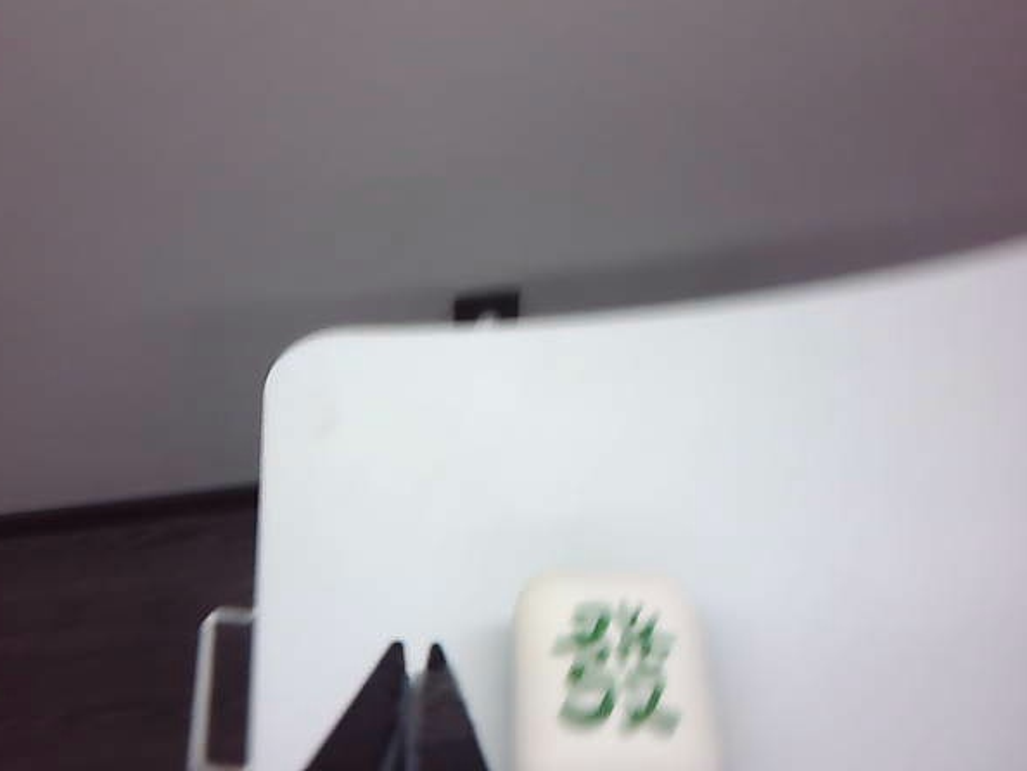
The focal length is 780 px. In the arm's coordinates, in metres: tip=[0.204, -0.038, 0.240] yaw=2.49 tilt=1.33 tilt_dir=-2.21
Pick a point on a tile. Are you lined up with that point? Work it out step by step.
Tile: pixel (616, 676)
Where the gripper would land if it went straight down: below the image
Offset right in the image ≈ 0.051 m
Offset up in the image ≈ 0.109 m
Image right, in the arm's axes = (cos(yaw), sin(yaw)) = (cos(2.49), sin(2.49)) = (-0.795, 0.606)
Image up, in the arm's axes = (-sin(yaw), cos(yaw)) = (-0.606, -0.795)
Move = offset right × image right + offset up × image up = 0.051 × (-0.795, 0.606) + 0.109 × (-0.606, -0.795) = (-0.107, -0.056) m
Target = tip + move = (0.204, -0.038) + (-0.107, -0.056) = (0.097, -0.094) m
Length of the move = √((-0.107)² + (-0.056)²) = 0.121 m
Lined up (within 0.02 m)? 0.121 ≥ 0.02, so no
